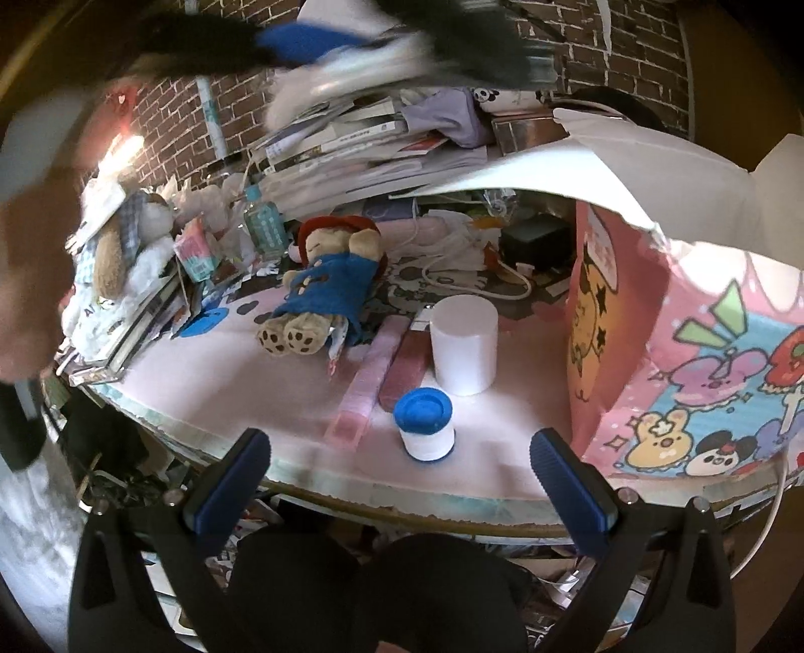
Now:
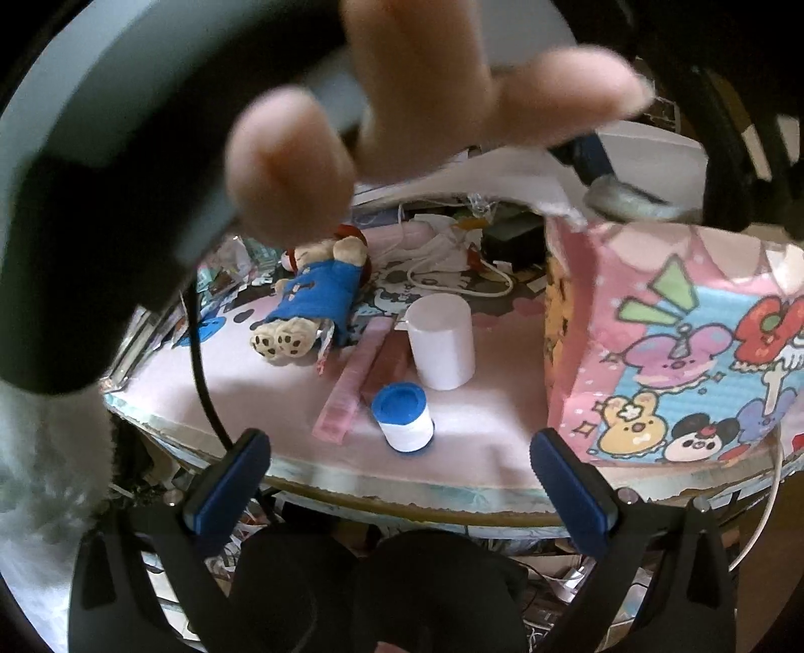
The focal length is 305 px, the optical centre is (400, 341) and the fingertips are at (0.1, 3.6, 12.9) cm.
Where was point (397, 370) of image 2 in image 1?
[416, 374]
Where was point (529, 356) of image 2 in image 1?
[551, 363]
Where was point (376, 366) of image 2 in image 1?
[393, 368]
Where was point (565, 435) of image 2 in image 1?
[595, 447]
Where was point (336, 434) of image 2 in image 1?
[350, 440]
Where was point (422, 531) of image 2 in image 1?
[427, 535]
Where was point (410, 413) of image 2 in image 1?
[436, 422]
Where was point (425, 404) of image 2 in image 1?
[452, 413]
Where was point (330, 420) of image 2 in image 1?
[343, 424]
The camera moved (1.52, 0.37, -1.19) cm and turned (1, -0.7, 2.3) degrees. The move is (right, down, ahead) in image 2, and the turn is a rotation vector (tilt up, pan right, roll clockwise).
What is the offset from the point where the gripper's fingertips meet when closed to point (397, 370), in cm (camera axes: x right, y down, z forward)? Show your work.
Same point in image 1: (416, 374)
Lens distortion: small
Corrected for the turn = (416, 374) rotated by (-1, 0.7, -2.3) degrees = (421, 379)
Shift in x = 421 - 397 = 24 px
Pixels from centre = 421 - 400 = 21 px
Depth = (focal length · move right - pixels from centre · move ahead) / shift = (305 · 1.52 - 21 · (-1.19)) / 24 = (463.6 - (-24.99)) / 24 = 488.59 / 24 = 20.4 cm
Right of the camera = (x - centre x) · depth / focal length = (397 - 400) · 20.4 / 305 = -0.2 cm
Down from the camera = (y - centre y) · depth / focal length = (370 - 341) · 20.4 / 305 = 1.9 cm
Offset = (right, down, depth) - fingertips = (-0.2, 1.9, 20.4) - (0.1, 3.6, 12.9) = (-0.3, -1.7, 7.5) cm
Between the fingers? no
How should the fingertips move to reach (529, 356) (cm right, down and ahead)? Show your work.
Same point in image 1: (551, 363)
Lens distortion: too large to triangulate
Estimated depth ≈ 20.3 cm
Right of the camera ≈ 9.2 cm
Down from the camera ≈ 1.1 cm
Offset = (right, down, depth) - fingertips = (9.2, 1.1, 20.3) - (0.1, 3.6, 12.9) = (9.1, -2.5, 7.4) cm
Between the fingers? no
